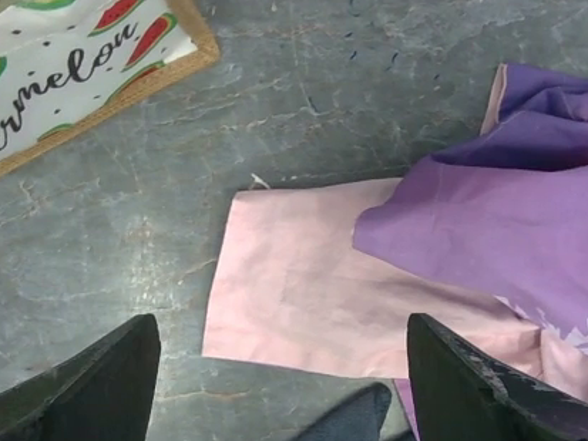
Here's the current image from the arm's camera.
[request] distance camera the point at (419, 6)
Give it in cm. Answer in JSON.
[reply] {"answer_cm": 37.9}
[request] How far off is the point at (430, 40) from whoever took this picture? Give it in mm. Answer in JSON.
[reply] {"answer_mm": 381}
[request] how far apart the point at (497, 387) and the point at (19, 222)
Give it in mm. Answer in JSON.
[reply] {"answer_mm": 343}
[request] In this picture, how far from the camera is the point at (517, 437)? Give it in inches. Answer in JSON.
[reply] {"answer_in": 3.0}
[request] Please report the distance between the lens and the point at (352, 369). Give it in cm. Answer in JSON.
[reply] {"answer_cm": 37.7}
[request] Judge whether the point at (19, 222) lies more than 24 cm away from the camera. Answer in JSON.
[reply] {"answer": true}
